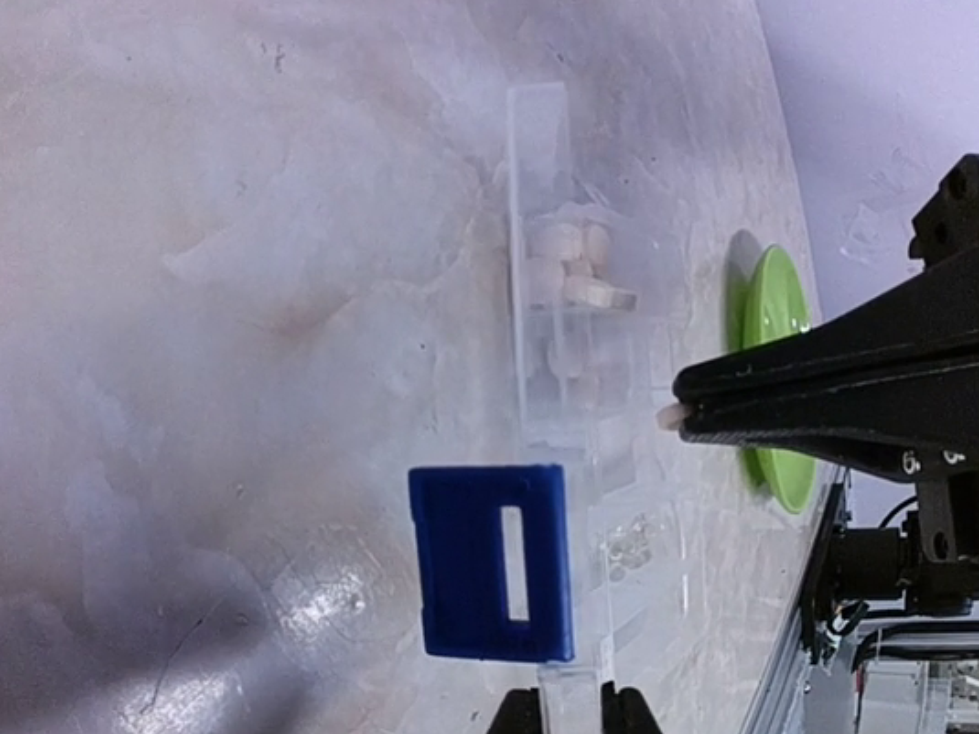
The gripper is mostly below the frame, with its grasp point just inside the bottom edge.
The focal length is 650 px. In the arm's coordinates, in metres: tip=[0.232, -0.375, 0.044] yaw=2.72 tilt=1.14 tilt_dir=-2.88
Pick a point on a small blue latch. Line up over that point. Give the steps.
Small blue latch: at (456, 502)
Going straight down, the gripper lands at: (404, 676)
Error right in the image: about -0.026 m, after correcting for the viewing angle (in raw pixels, the point is right of the landing spot)
Error up in the image: about 0.034 m
Image right, in the arm's axes = (cos(yaw), sin(yaw)) = (cos(2.72), sin(2.72)) = (-0.912, 0.409)
Image up, in the arm's axes = (-sin(yaw), cos(yaw)) = (-0.409, -0.912)
Move = error right * image right + error up * image up = -0.026 * (-0.912, 0.409) + 0.034 * (-0.409, -0.912) = (0.010, -0.042) m
New position = tip + move = (0.232, -0.375) + (0.010, -0.042) = (0.242, -0.417) m
Distance to move = sqrt(0.010^2 + (-0.042)^2) = 0.043 m
Lined up before the move (within 0.02 m)? 0.043 >= 0.02, so no
